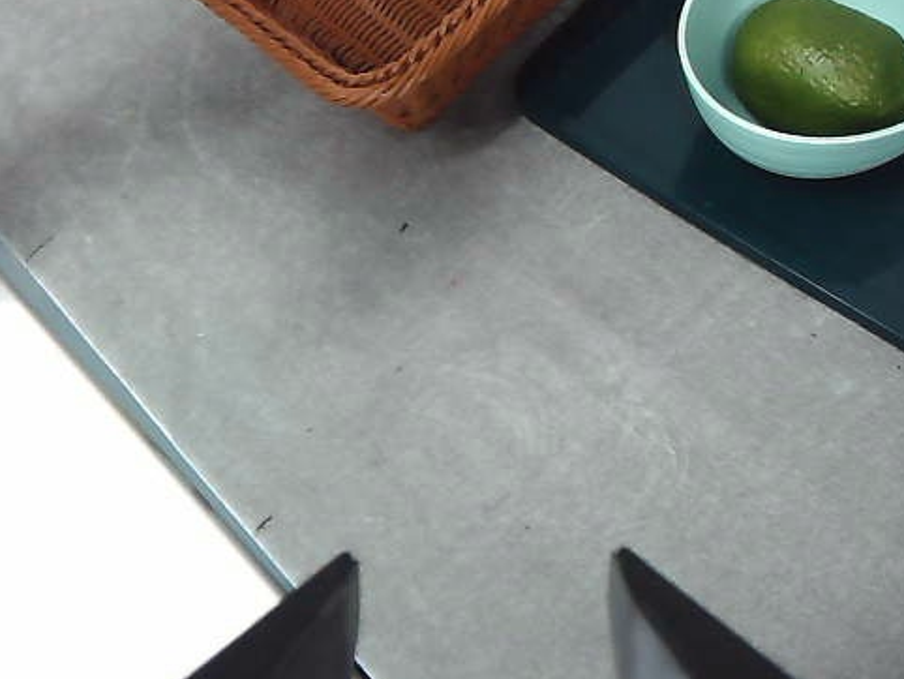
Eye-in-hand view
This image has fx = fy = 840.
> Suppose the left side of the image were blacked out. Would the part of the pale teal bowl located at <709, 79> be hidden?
no
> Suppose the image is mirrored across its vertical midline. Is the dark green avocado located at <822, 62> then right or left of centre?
left
